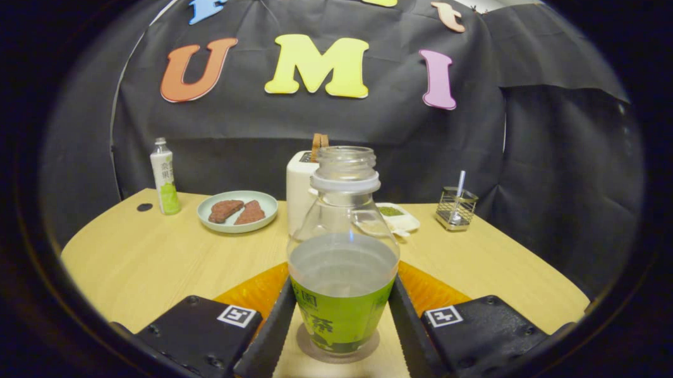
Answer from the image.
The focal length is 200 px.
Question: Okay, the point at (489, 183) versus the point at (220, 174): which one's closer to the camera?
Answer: The point at (220, 174).

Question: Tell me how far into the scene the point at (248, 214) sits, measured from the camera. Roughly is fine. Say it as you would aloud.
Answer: Forty-four centimetres.

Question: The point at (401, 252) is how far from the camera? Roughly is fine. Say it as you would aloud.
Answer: Thirty-five centimetres.

